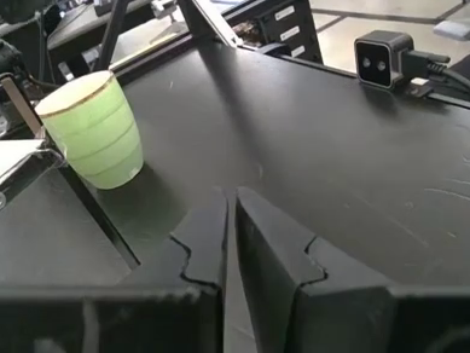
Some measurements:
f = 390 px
Operator: how far till the fingertips are even with the green mug
(A) 12 centimetres
(B) 25 centimetres
Robot: (B) 25 centimetres
Operator: Tell me the sideways distance I'd have to cover to line up with the green mug.
(A) 11 centimetres to the left
(B) 11 centimetres to the right
Robot: (A) 11 centimetres to the left
